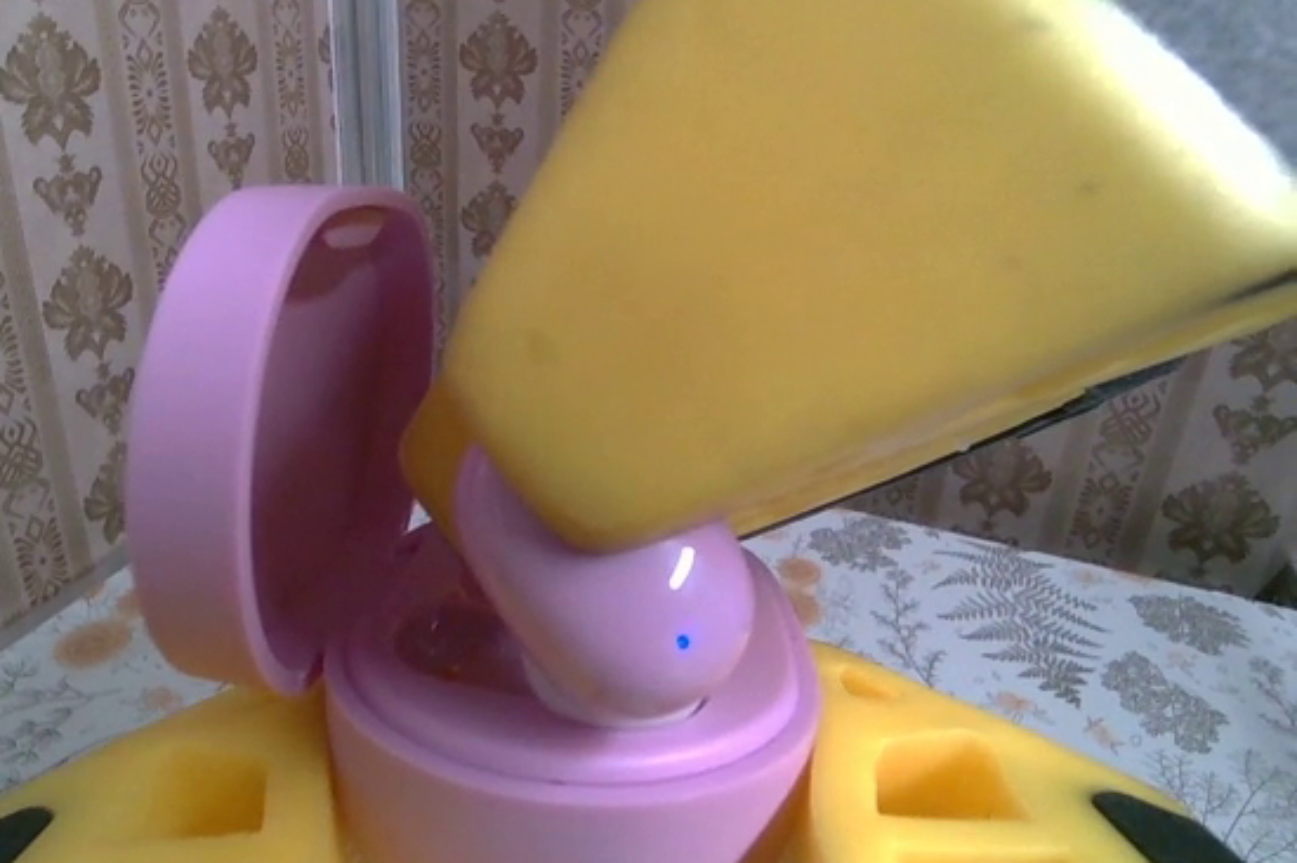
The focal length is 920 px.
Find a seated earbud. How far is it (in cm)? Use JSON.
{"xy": [628, 637], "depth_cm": 5.3}
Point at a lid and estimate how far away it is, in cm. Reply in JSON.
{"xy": [272, 562], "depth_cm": 7.8}
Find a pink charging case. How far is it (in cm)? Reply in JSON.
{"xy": [498, 809], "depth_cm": 6.3}
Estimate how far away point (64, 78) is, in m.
0.530
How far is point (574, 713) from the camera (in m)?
0.064
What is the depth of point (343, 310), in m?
0.087
